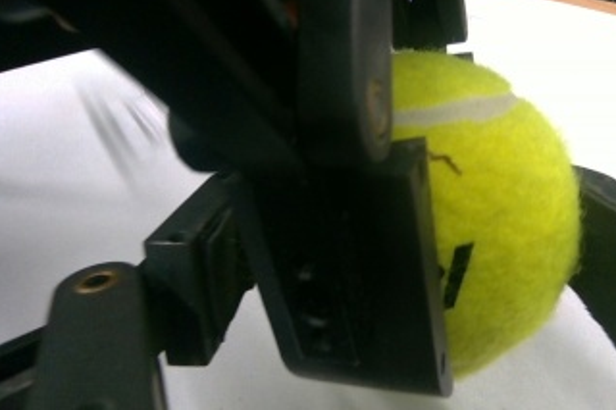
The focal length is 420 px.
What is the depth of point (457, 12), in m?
0.098
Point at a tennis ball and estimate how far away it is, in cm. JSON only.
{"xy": [499, 168], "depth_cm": 5.3}
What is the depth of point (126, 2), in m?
0.026
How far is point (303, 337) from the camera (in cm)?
5.3
